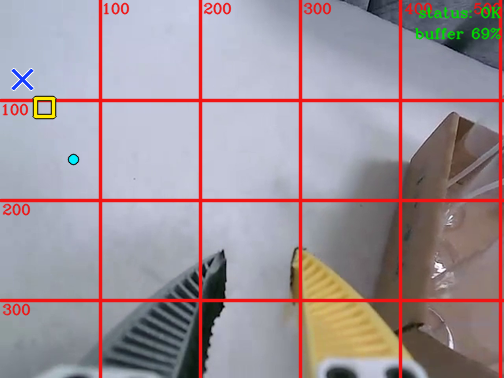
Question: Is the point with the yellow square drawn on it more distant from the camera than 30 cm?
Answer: No.

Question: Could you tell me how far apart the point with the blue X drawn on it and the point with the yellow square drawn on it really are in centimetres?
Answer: Approx. 2.3 cm.

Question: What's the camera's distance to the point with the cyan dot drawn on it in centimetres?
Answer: Approx. 18.2 cm.

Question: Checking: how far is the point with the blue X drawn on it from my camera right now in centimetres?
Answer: Approx. 19.5 cm.

